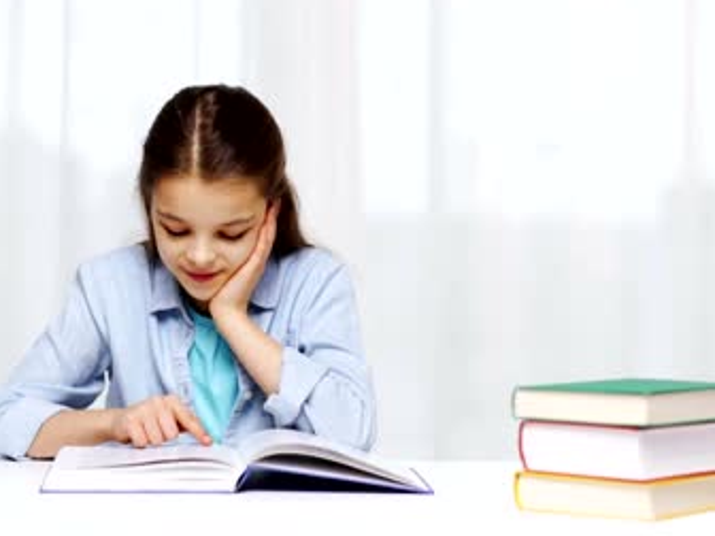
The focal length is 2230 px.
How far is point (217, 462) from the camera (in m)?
2.190
